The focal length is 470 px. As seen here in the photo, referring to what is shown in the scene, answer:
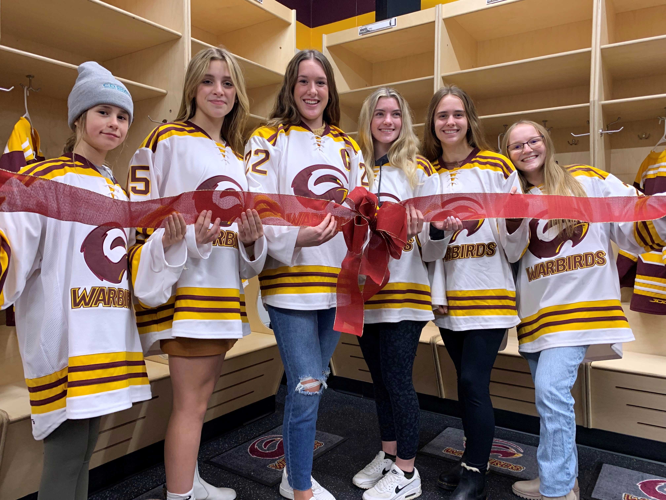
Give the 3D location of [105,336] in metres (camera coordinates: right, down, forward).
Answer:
(-0.63, 0.24, 1.29)

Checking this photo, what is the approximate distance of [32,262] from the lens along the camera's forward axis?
1213mm

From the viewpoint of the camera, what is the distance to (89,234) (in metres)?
1.31

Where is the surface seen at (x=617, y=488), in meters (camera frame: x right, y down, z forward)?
(1.26, 1.06, 2.09)

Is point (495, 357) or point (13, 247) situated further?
point (495, 357)

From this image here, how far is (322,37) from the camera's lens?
4.06 m

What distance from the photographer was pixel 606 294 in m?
1.72

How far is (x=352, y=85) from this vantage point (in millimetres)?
4070

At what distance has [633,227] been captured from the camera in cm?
172

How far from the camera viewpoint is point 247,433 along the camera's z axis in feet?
8.81

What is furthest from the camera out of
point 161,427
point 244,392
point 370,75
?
point 370,75

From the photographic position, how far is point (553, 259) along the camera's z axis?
5.80 feet

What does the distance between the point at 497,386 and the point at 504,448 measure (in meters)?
0.37

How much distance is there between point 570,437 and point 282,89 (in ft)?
5.37

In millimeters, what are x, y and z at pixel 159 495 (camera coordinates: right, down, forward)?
(-736, 1042, 1991)

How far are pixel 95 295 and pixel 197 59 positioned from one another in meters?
0.88

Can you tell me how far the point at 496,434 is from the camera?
2.69 m

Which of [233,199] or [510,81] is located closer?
[233,199]

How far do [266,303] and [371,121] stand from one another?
0.89 meters

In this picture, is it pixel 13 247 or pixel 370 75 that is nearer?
pixel 13 247

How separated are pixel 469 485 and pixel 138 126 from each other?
2623 millimetres

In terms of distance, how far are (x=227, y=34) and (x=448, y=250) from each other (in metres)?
2.80

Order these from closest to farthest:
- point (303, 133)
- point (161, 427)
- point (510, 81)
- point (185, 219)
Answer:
1. point (185, 219)
2. point (303, 133)
3. point (161, 427)
4. point (510, 81)
